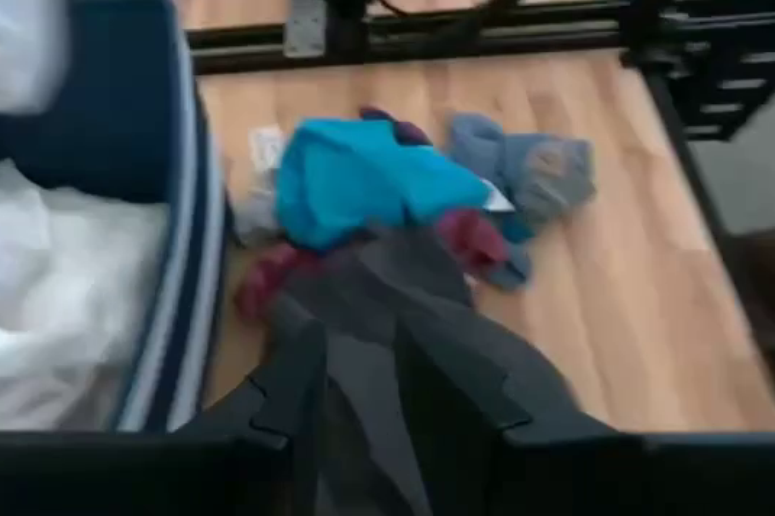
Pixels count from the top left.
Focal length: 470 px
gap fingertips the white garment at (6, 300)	0.299 metres
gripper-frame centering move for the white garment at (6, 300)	0.221 metres to the left; 0.077 metres down
